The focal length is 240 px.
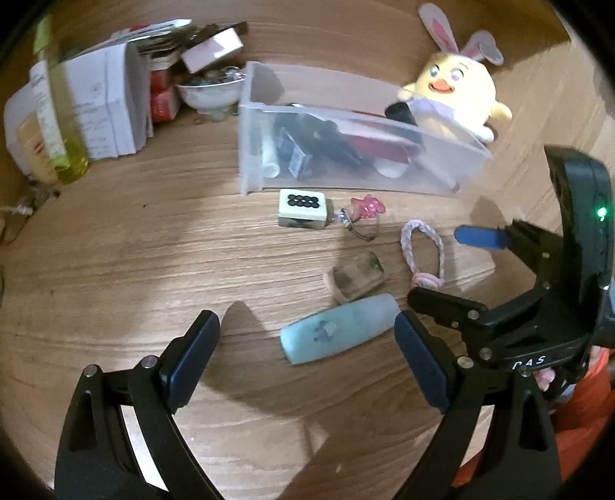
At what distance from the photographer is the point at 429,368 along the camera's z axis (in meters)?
0.070

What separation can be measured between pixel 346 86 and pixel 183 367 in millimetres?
329

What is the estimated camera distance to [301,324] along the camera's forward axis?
12.0 cm

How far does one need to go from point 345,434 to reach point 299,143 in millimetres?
187

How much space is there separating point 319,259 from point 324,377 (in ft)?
0.259

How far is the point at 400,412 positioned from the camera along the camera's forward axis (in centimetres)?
10.7

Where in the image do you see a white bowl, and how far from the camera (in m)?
(211, 94), 0.223 m

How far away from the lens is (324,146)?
0.164m

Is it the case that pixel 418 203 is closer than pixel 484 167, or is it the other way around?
pixel 418 203

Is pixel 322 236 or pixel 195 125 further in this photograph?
pixel 195 125

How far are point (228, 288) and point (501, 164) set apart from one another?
0.471 meters

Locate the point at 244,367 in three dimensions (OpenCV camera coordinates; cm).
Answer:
(-3.4, 6.4, 11.3)

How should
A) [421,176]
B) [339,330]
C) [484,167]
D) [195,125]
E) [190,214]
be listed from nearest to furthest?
[339,330], [190,214], [421,176], [195,125], [484,167]

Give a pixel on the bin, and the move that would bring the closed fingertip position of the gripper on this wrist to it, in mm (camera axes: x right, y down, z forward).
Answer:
(250,162), offset (-41, -98, 31)

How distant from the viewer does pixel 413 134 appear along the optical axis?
16.1cm

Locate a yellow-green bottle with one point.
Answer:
[65, 115]

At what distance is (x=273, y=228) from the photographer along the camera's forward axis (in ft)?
0.563

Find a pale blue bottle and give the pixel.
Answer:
(338, 332)

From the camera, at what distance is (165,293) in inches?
5.03

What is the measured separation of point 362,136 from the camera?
0.523ft

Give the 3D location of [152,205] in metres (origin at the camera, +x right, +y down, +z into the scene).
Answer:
(-0.129, -0.036, 0.164)
